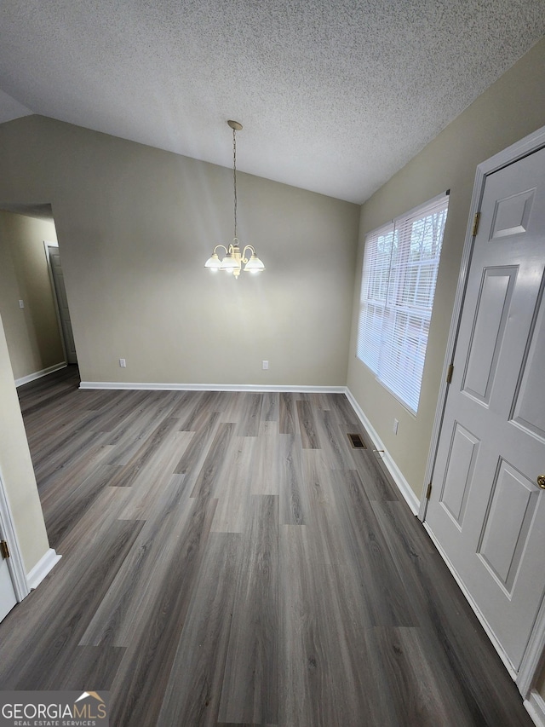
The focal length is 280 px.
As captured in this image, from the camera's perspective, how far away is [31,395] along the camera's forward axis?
3.93 m

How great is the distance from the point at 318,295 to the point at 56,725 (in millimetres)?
3932

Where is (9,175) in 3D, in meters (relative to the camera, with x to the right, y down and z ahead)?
(-3.31, -2.36, 3.49)

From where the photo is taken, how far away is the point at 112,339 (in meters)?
4.04

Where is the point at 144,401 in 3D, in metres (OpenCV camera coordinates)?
(-1.78, 0.52, 3.84)

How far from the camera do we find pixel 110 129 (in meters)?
3.23

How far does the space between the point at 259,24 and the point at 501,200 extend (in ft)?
4.65

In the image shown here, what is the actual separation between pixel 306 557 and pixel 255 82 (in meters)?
2.96

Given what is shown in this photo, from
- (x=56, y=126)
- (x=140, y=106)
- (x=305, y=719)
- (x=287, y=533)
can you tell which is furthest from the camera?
(x=56, y=126)

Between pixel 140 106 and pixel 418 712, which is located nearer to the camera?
pixel 418 712

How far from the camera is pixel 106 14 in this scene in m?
1.59

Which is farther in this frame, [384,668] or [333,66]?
[333,66]

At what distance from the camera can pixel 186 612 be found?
1.35 m

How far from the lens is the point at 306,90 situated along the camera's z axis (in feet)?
5.64

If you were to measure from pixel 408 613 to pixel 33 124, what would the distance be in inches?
229

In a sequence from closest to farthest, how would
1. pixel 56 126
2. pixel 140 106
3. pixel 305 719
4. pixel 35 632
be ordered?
pixel 305 719
pixel 35 632
pixel 140 106
pixel 56 126

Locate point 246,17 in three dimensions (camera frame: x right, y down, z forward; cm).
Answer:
(-12, -164, 131)

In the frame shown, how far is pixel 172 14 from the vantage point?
1.44 meters

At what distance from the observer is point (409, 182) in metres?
2.18

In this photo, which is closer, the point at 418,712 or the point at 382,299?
the point at 418,712

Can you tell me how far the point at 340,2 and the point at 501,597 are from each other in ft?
8.57

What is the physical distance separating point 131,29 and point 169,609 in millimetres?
3213

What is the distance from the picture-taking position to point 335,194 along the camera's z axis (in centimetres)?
345
